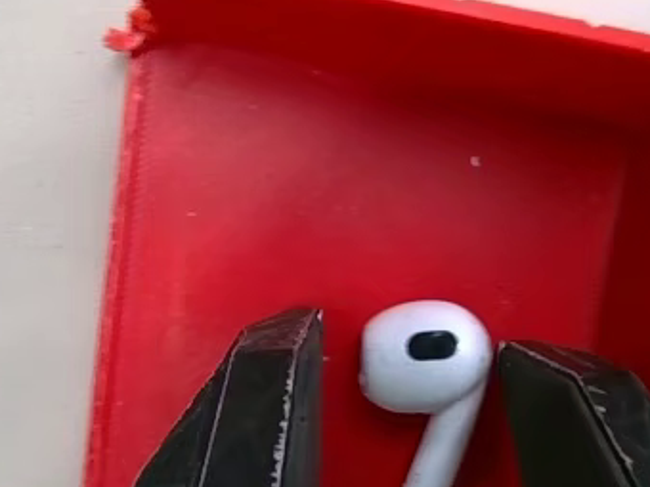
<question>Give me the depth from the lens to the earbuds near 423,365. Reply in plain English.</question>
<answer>The earbuds near 423,365 have a depth from the camera of 9.8 cm.</answer>
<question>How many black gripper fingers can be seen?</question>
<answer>Two</answer>
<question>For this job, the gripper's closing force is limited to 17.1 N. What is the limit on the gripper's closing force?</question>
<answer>The closing force is limited to 17.1 N.</answer>
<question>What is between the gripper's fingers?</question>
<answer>A white earbud</answer>
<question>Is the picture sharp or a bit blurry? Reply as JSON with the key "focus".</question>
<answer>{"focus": "a bit blurry"}</answer>
